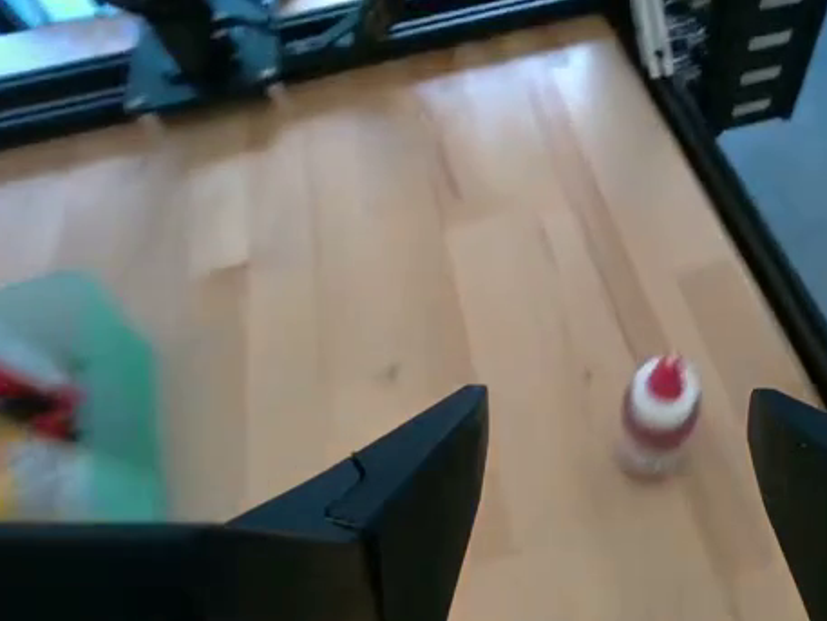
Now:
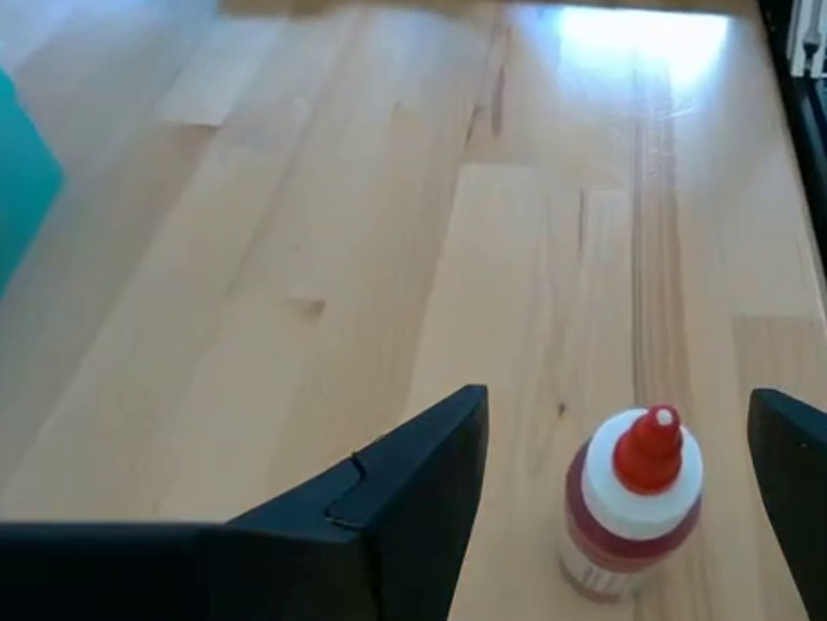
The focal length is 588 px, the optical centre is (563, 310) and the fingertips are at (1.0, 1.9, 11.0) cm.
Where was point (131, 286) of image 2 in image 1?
[252, 405]
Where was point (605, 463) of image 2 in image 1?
[646, 392]
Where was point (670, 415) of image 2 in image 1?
[676, 354]
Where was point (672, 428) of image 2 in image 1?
[678, 361]
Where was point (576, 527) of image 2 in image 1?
[631, 437]
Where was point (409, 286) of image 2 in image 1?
[450, 333]
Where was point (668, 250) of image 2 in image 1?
[614, 243]
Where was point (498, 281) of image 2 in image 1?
[509, 306]
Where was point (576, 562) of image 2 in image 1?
[636, 456]
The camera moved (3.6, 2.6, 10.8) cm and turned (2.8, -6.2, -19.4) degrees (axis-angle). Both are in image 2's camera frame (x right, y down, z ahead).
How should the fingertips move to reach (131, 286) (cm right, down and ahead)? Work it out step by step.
Same point in image 1: (252, 405)
Lens distortion: small
With the camera's turn undone = (252, 405) rotated by (-2.8, 6.2, 19.4) degrees = (309, 335)
Parallax in x = 309 - 131 = 178 px
Pixels from centre = 309 - 563 = -254 px
Depth = (focal length * move right - pixels from centre * move ahead) / parallax = (588 * 3.6 - (-254) * 10.8) / 178 = (2116.8 - (-2743.2)) / 178 = 4860 / 178 = 27.3 cm
Right of the camera: about -20.3 cm
Down from the camera: about -1.1 cm
From the fingertips = (right, down, depth) - fingertips = (-20.3, -1.1, 27.3) - (1.0, 1.9, 11.0) = (-21.3, -3.0, 16.3) cm
If I closed now, would that point be between the fingertips? no
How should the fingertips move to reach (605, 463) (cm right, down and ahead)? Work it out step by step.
Same point in image 1: (646, 392)
Lens distortion: small
With the camera's turn undone = (646, 392) rotated by (-2.8, 6.2, 19.4) degrees = (674, 457)
Parallax in x = 674 - 605 = 69 px
Pixels from centre = 674 - 563 = 111 px
Depth = (focal length * move right - pixels from centre * move ahead) / parallax = (588 * 3.6 - 111 * 10.8) / 69 = (2116.8 - 1198.8) / 69 = 918 / 69 = 13.3 cm
Right of the camera = (x - centre x) * depth / focal length = (605 - 563) * 13.3 / 588 = 1.0 cm
Down from the camera = (y - centre y) * depth / focal length = (463 - 310) * 13.3 / 588 = 3.5 cm
From the fingertips = (right, down, depth) - fingertips = (1.0, 3.5, 13.3) - (1.0, 1.9, 11.0) = (0.0, 1.6, 2.3) cm
If I closed now, would that point be between the fingertips? no
